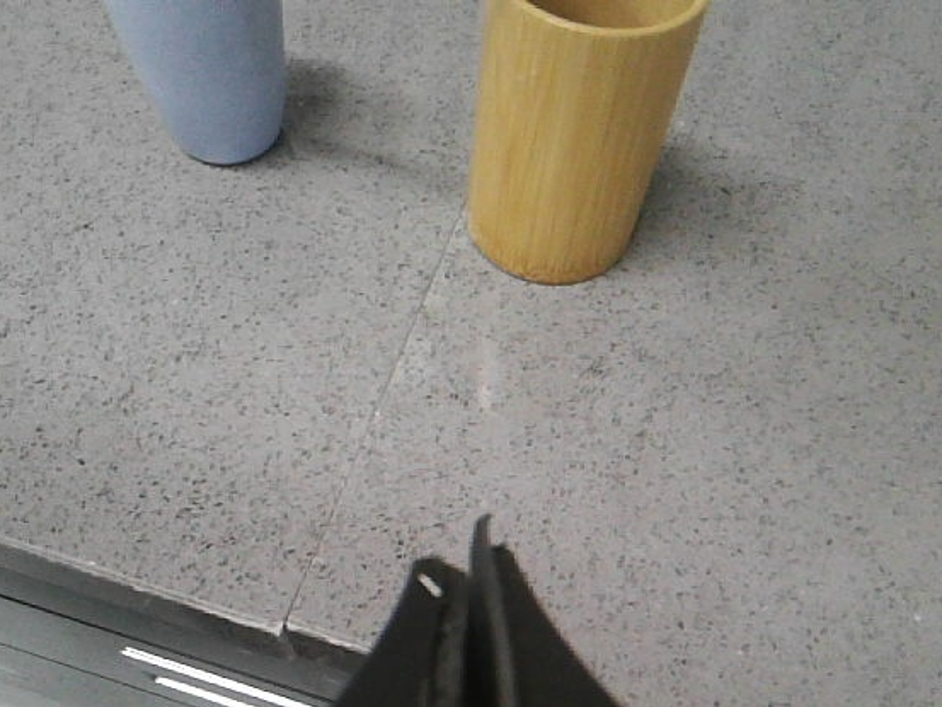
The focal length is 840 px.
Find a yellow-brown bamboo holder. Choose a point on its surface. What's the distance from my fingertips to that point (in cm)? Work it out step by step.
Where the fingertips would meet: at (470, 619), depth ~ 11.7 cm
Yellow-brown bamboo holder: at (581, 75), depth ~ 29.3 cm
Forward = object depth - fingertip depth = 29.3 - 11.7 = 17.6 cm
Right of the fingertips ~ 4.3 cm
Down from the fingertips ~ -14.1 cm
Distance = sqrt(forward**2 + right**2 + down**2) = sqrt(17.6**2 + 4.3**2 + (-14.1)**2) = 23.0 cm
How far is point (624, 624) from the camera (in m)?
0.304
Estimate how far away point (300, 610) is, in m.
0.303
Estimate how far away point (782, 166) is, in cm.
43.9
